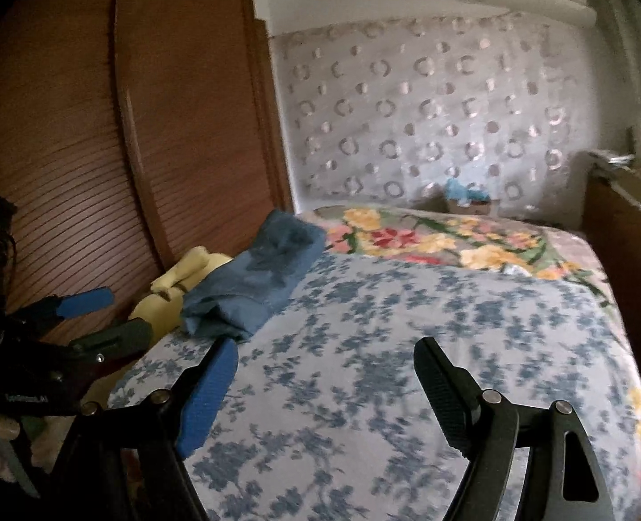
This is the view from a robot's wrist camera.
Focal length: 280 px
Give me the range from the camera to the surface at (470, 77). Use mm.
About 1451 mm.
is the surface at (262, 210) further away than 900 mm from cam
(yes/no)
Yes.
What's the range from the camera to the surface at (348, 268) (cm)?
About 52.8 cm.
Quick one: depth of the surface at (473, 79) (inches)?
About 56.9 in.
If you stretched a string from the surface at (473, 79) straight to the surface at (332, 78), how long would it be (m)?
About 1.082 m.
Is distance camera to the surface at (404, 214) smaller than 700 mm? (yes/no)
No.
